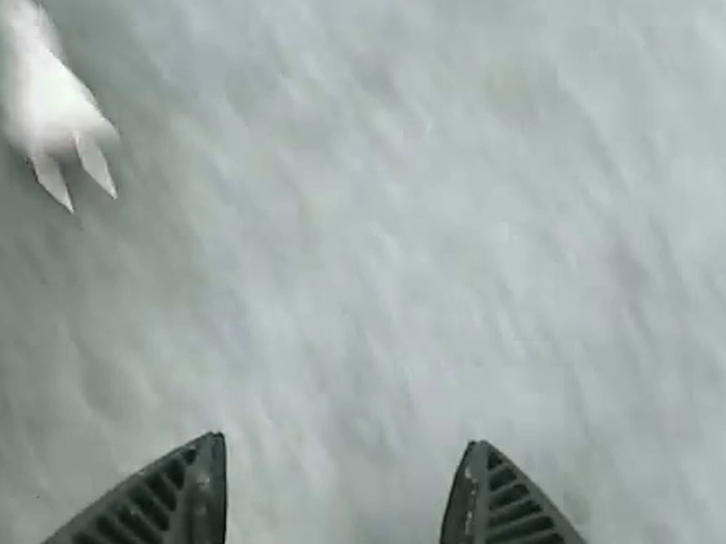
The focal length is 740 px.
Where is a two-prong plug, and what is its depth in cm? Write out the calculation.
Location: (48, 104)
Edges: (3, 115), (74, 73)
Span in pixels = sqrt((74 - 3)**2 + (115 - 73)**2) = 82 px
Real span ~ 2.4 cm
Depth = focal length * real span / span in pixels = 740 * 2.4 / 82 = 21.7 cm
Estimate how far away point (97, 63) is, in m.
0.23
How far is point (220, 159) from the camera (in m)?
0.23
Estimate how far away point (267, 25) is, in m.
0.24
